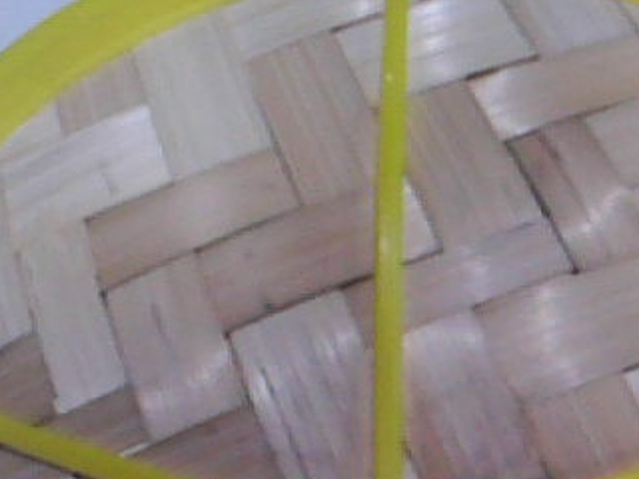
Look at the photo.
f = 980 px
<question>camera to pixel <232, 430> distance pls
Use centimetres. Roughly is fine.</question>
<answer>The camera is 14 cm from pixel <232, 430>.</answer>
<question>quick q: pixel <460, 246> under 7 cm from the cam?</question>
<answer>No</answer>
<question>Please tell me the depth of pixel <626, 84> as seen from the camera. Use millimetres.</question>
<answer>Roughly 160 mm.</answer>
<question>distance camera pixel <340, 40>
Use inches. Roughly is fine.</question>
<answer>Around 7 in.</answer>
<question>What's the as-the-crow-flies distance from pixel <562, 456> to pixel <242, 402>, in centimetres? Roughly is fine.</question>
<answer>roughly 5 cm</answer>
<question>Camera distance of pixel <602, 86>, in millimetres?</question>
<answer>Maybe 160 mm.</answer>
